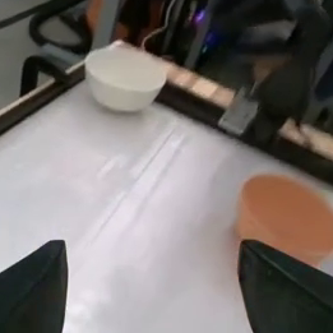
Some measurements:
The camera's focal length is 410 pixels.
By my estimate, the spot at x=187, y=287 is 54 centimetres from the camera.
The range from the camera to the cream bowl near x=125, y=79 is 83 centimetres.
The z-distance from the camera to the spot at x=14, y=160 is 62 centimetres.
Of the spot at x=124, y=36 and the spot at x=176, y=166, the one sitting further away is the spot at x=124, y=36.
